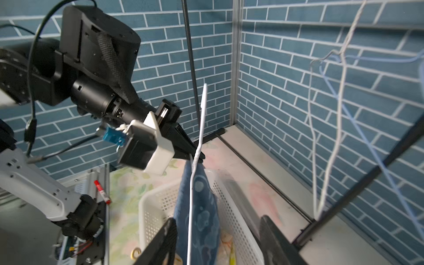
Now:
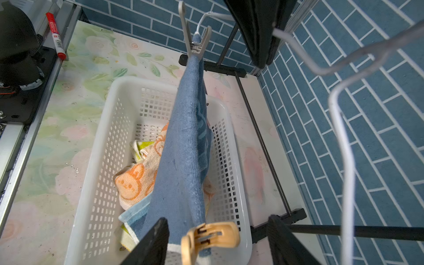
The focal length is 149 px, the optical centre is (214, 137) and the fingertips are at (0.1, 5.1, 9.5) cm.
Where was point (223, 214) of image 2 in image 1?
[247, 258]
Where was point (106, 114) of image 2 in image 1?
[141, 226]
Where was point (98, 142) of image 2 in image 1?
[142, 247]
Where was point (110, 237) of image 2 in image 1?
out of view
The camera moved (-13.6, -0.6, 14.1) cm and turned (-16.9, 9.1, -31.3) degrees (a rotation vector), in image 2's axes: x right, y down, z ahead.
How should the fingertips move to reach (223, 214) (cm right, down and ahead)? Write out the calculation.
Match in image 1: (247, 258)
Lens distortion: small, but non-square pixels can throw off triangulation
Depth by eye ≈ 32.9 cm
Right of the camera ≈ 2.0 cm
Down from the camera ≈ 15.9 cm
From the fingertips = (right, down, depth) - fingertips = (2.0, 15.9, 32.9) - (0.1, 5.1, 9.5) = (1.9, 10.8, 23.4) cm
Between the fingers? no
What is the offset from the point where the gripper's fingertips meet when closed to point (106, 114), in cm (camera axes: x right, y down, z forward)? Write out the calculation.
Match in image 1: (141, 226)
Lens distortion: small, but non-square pixels can throw off triangulation
Depth by eye ≈ 26.2 cm
Right of the camera ≈ -18.9 cm
Down from the camera ≈ -3.7 cm
From the fingertips = (right, down, depth) - fingertips = (-18.9, -3.7, 26.2) - (0.1, 5.1, 9.5) = (-19.0, -8.8, 16.7) cm
Between the fingers? no
